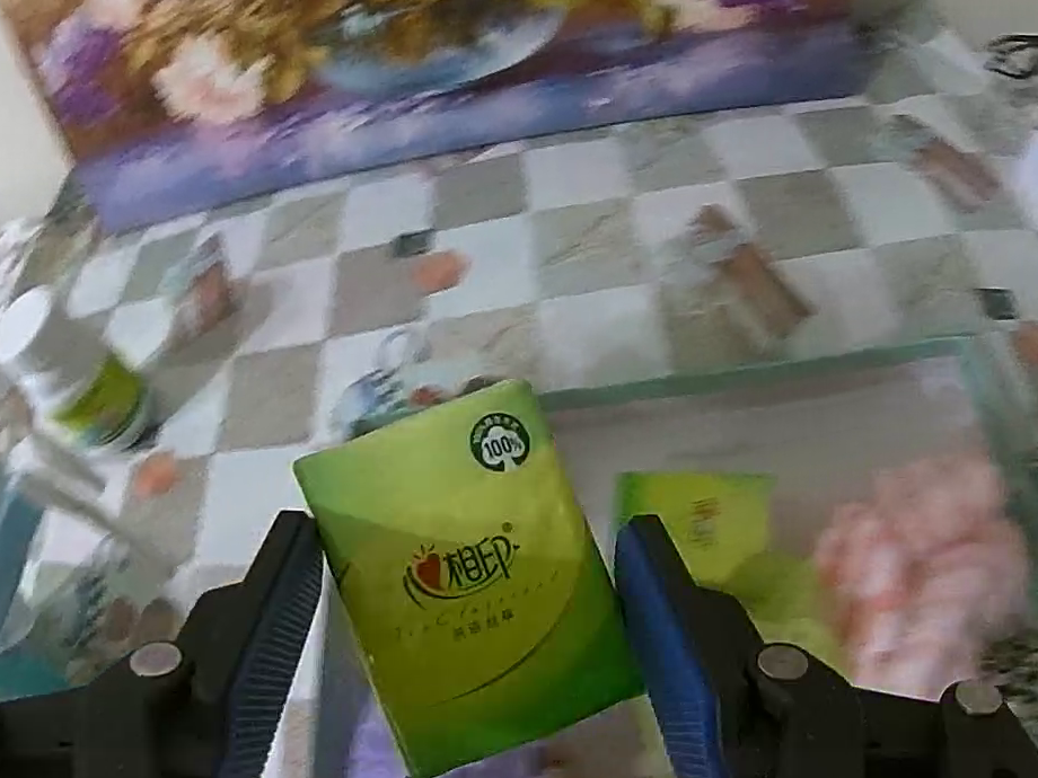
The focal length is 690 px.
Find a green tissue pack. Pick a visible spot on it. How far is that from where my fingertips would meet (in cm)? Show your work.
Where the fingertips would meet: at (465, 535), depth ≈ 12.9 cm
Green tissue pack: at (481, 610), depth ≈ 11.2 cm
Forward = object depth - fingertip depth = 11.2 - 12.9 = -1.7 cm
Right of the fingertips ≈ 0.3 cm
Down from the fingertips ≈ 0.9 cm
Straight-line distance = sqrt(forward^2 + right^2 + down^2) = sqrt((-1.7)^2 + 0.3^2 + 0.9^2) = 1.9 cm
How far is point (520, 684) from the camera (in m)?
0.109
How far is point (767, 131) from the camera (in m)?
0.406
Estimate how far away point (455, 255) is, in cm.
40.8
